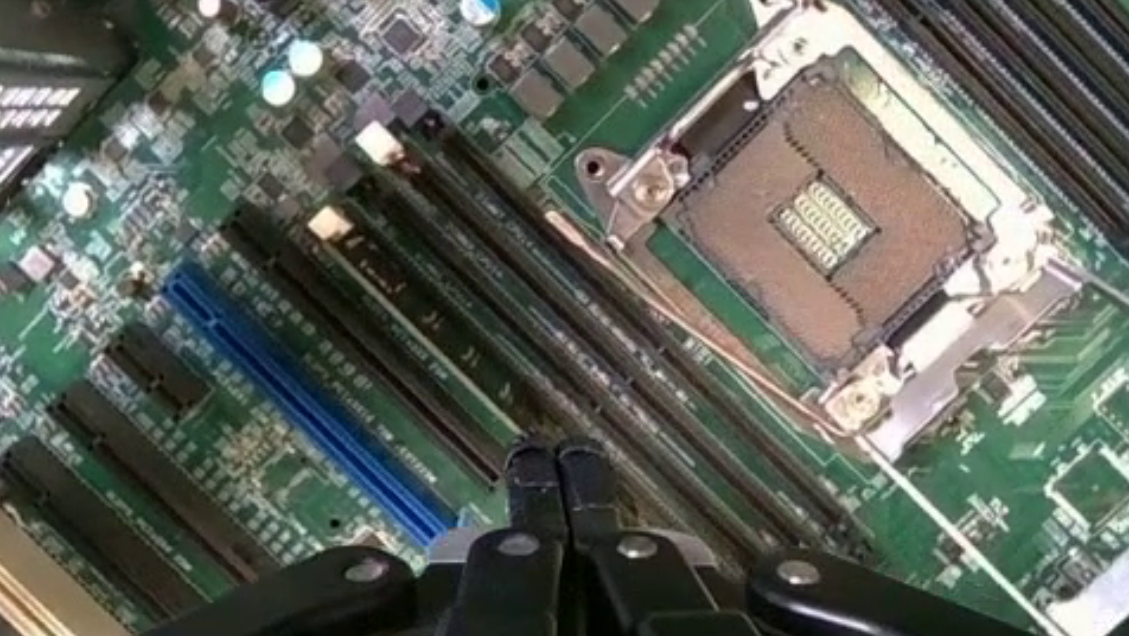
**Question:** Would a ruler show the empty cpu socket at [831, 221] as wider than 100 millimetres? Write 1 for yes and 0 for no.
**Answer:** 0

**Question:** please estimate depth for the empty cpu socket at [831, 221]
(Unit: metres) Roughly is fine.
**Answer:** Approximately 0.22 metres

